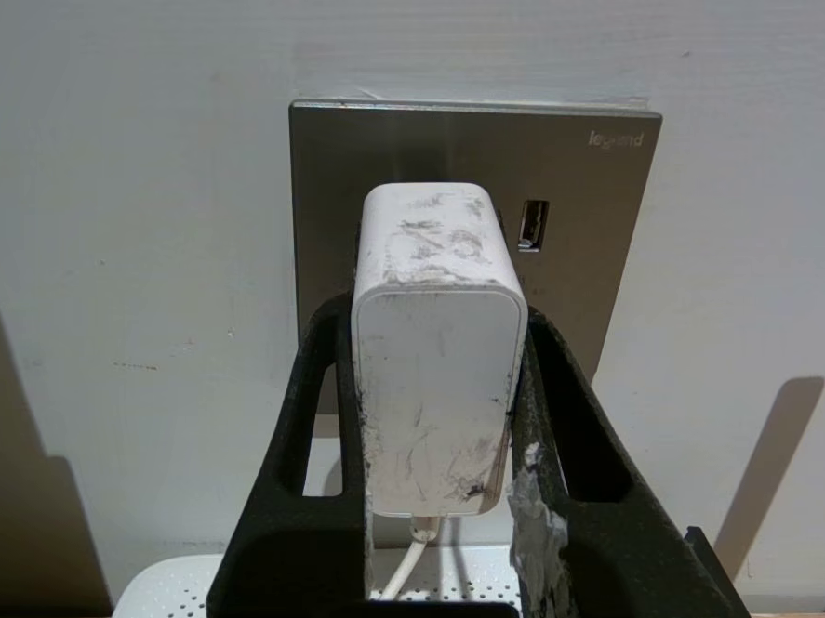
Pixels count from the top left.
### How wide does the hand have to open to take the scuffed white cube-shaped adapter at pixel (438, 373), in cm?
2.9 centimeters

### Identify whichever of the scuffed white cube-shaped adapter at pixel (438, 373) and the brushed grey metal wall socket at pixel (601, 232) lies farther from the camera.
the brushed grey metal wall socket

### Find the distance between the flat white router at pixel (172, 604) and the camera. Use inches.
7.8 inches

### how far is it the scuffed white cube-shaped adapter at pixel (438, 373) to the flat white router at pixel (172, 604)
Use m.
0.143 meters

